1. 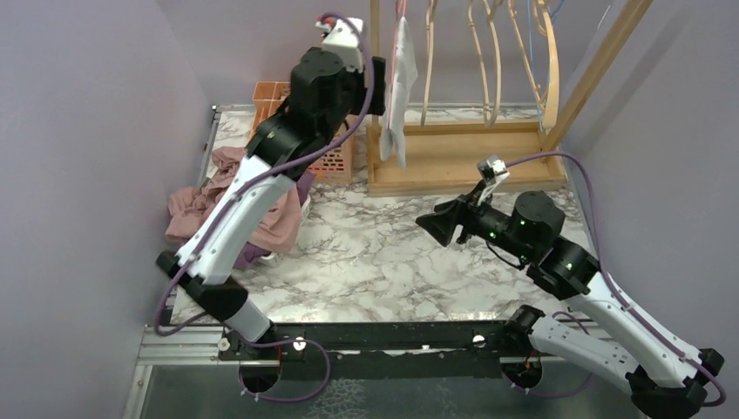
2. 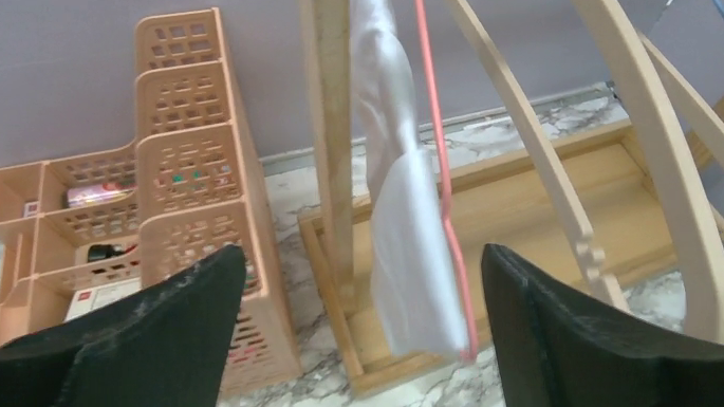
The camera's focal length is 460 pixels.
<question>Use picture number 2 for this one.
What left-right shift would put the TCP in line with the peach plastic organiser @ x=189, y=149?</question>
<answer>Left 16.6 cm.</answer>
